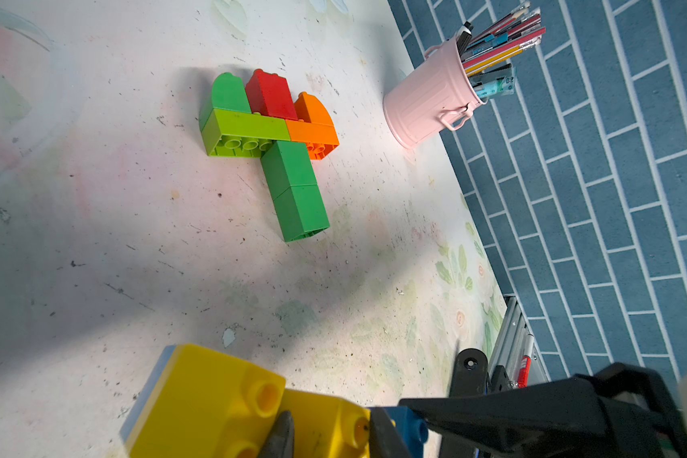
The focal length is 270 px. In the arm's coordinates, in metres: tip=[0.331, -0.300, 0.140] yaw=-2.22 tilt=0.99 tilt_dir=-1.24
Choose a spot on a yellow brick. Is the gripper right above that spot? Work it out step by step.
Yellow brick: pixel (326, 439)
Going straight down, the gripper lands at: (331, 412)
Offset right in the picture ≈ -0.009 m
Offset up in the picture ≈ -0.004 m
Picture right, in the arm's axes = (cos(yaw), sin(yaw)) = (cos(-2.22), sin(-2.22)) = (-0.605, -0.797)
Picture up, in the arm's axes = (-sin(yaw), cos(yaw)) = (0.797, -0.605)
Move = offset right × picture right + offset up × picture up = -0.009 × (-0.605, -0.797) + (-0.004) × (0.797, -0.605) = (0.002, 0.010) m
Target = tip + move = (0.331, -0.300) + (0.002, 0.010) = (0.333, -0.290) m
Distance to move = √(0.002² + 0.010²) = 0.010 m
Lined up (within 0.02 m)? 0.010 < 0.02, so yes
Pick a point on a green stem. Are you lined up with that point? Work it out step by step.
Green stem: pixel (295, 187)
Going straight down, the gripper lands at: (331, 412)
Offset right in the picture ≈ 0.042 m (measured in the arm's xy plane; from this camera angle, the point appears left of the landing spot)
Offset up in the picture ≈ 0.145 m
Picture right, in the arm's axes = (cos(yaw), sin(yaw)) = (cos(-2.22), sin(-2.22)) = (-0.605, -0.797)
Picture up, in the arm's axes = (-sin(yaw), cos(yaw)) = (0.797, -0.605)
Move = offset right × picture right + offset up × picture up = 0.042 × (-0.605, -0.797) + 0.145 × (0.797, -0.605) = (0.090, -0.121) m
Target = tip + move = (0.331, -0.300) + (0.090, -0.121) = (0.421, -0.421) m
Distance to move = √(0.090² + (-0.121)²) = 0.151 m
Lined up (within 0.02 m)? 0.151 ≥ 0.02, so no
